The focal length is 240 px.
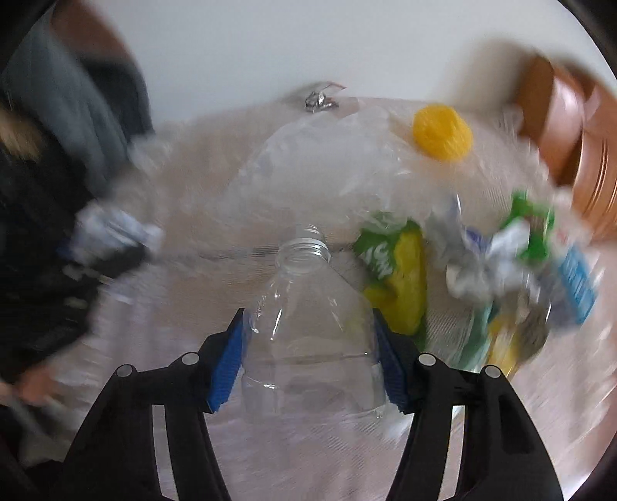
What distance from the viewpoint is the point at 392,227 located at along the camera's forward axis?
175mm

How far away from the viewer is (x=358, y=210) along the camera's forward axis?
8.58 inches

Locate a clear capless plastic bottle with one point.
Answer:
[312, 328]

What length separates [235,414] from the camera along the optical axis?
15.0 cm

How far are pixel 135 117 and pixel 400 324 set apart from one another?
508mm

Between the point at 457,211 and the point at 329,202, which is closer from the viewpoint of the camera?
the point at 457,211

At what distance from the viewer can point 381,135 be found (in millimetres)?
270

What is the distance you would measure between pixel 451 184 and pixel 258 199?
21.3 centimetres

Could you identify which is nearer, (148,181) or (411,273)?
(411,273)

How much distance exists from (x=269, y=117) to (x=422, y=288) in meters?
0.32

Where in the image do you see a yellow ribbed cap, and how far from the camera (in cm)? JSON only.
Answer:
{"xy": [442, 133], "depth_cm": 21.1}

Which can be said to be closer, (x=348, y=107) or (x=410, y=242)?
(x=410, y=242)

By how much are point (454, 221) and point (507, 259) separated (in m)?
0.05

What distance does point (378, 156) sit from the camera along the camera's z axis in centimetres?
25.1

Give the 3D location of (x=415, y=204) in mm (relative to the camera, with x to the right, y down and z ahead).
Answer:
(107, -48, 215)

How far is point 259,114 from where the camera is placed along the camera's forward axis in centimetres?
32.8

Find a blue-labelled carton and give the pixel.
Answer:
[579,285]

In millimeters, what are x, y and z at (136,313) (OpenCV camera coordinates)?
(-176, 61, 193)

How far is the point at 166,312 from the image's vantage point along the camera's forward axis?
0.19m

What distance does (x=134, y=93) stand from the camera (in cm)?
25.1
